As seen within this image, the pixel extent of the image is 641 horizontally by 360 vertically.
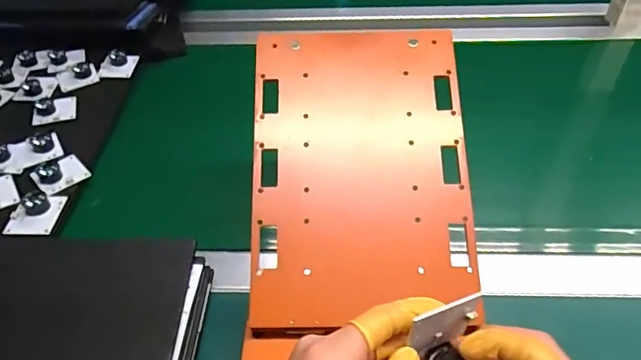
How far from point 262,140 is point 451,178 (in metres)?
0.145

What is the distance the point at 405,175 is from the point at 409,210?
26 millimetres

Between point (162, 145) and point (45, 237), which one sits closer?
point (45, 237)

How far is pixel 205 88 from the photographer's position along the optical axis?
731mm

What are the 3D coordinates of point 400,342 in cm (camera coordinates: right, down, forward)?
(4.5, 9.2, 27.1)

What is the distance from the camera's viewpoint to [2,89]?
0.580 meters

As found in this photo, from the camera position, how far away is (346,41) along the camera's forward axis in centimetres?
39.5

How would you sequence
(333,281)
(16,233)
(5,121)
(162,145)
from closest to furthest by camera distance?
(333,281), (16,233), (5,121), (162,145)

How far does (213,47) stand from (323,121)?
0.451 metres

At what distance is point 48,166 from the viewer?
48.0 cm

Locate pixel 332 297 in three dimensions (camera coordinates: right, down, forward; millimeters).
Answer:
(8, 81, 332)

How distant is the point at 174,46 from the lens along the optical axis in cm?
70.7

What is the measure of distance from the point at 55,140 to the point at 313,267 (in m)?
0.353

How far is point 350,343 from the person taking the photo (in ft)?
0.800

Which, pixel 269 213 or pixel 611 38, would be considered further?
pixel 611 38

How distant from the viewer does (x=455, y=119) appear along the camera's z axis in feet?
1.218

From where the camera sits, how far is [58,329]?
0.446 metres

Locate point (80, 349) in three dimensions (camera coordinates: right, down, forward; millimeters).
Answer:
(-235, 167, 464)

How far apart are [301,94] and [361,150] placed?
66mm

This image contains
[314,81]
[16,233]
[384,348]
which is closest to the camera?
[384,348]

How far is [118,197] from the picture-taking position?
0.558 m

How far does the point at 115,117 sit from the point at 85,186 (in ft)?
0.382

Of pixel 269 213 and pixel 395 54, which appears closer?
pixel 269 213
